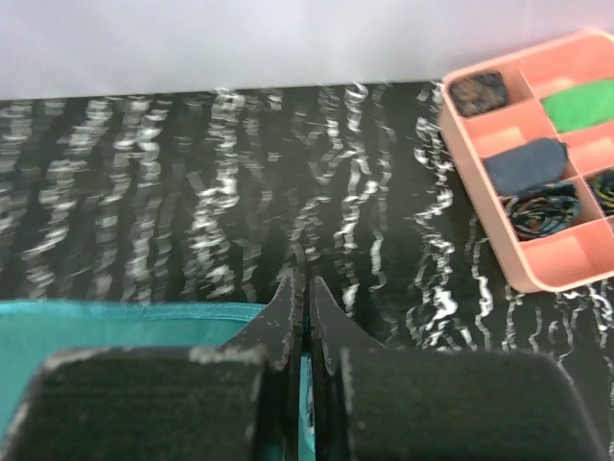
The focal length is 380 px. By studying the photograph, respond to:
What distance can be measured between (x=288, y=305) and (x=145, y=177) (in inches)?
22.65

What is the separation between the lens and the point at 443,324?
49.1cm

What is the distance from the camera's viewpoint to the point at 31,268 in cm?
58.3

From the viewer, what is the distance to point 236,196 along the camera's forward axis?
578mm

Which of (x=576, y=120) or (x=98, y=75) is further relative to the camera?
(x=98, y=75)

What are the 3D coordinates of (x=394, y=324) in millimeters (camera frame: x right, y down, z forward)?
(111, 118, 498)

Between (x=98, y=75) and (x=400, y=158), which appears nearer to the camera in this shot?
(x=400, y=158)

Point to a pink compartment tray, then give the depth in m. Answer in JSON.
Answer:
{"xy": [547, 182], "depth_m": 0.456}

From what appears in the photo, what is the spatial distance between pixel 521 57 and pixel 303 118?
0.31m

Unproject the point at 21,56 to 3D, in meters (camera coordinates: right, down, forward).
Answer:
(-0.449, -0.277, 0.577)

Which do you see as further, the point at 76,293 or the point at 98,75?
the point at 98,75

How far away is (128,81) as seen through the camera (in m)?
0.62

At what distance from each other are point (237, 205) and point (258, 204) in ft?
0.11

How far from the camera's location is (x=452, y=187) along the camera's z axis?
54.2cm

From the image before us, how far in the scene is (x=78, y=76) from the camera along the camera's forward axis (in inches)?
24.35

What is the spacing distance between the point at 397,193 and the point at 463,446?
53.7 centimetres

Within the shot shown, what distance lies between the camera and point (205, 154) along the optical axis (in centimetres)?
60.5

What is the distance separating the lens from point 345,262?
529 mm
